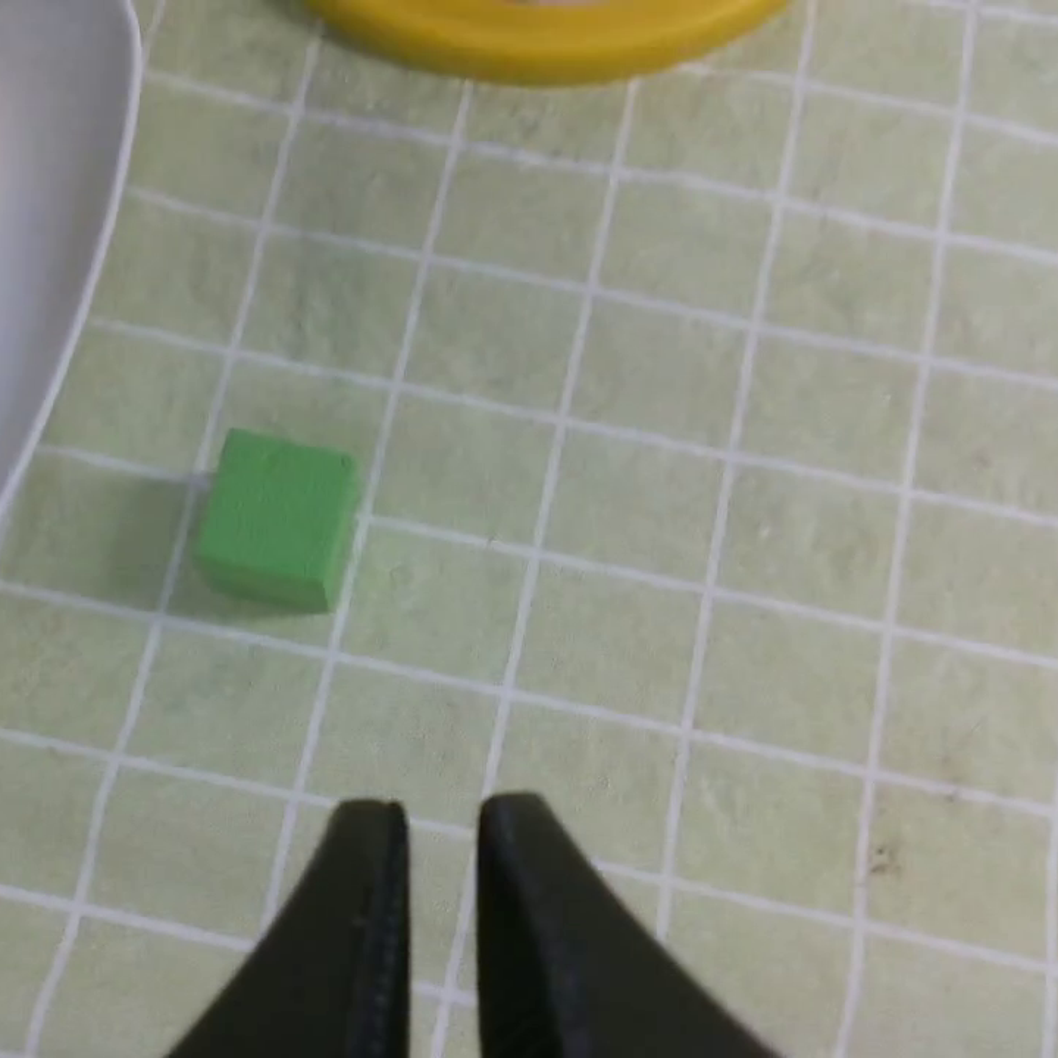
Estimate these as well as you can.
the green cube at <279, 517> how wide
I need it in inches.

I'd estimate 1.5in.

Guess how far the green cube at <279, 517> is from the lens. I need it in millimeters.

Roughly 330mm from the viewpoint.

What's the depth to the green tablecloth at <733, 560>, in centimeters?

It's about 36.2cm away.

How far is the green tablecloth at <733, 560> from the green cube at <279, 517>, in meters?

The distance is about 0.126m.

